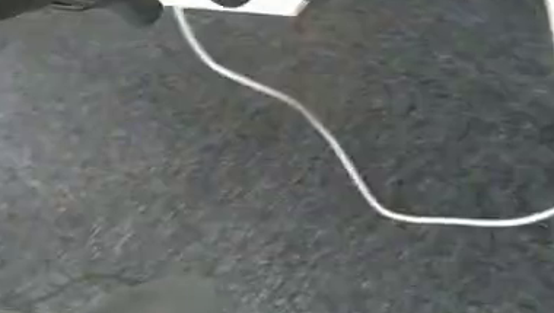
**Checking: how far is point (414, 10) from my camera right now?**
111.1 cm.

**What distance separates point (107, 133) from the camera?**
109.0 cm.

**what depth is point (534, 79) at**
93.7 cm.

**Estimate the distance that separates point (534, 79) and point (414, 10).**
26.3 cm.

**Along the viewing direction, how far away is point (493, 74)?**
96.3 cm.

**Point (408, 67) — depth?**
102.1 cm.

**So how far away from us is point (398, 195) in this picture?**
85.9 cm.

